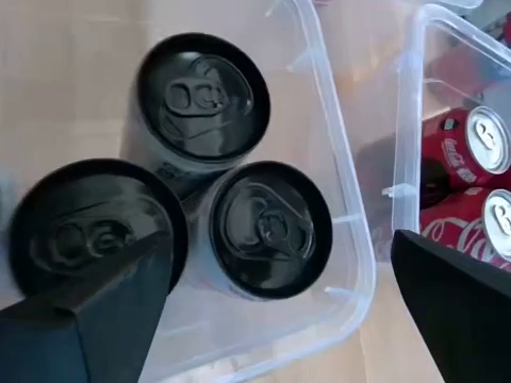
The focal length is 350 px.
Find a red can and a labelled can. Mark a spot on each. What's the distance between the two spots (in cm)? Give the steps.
Red can: pixel (466, 138), depth ~ 25.7 cm
Labelled can: pixel (199, 96), depth ~ 13.7 cm
Offset across the image ~ 18.1 cm
Depth offset = 25.7 - 13.7 = 12.0 cm
Total distance = sqrt(offset across the image**2 + depth offset**2) = sqrt(18.1**2 + 12.0**2) = 21.7 cm
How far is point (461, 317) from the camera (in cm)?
8.0
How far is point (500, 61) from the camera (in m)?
0.253
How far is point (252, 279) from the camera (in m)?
0.132
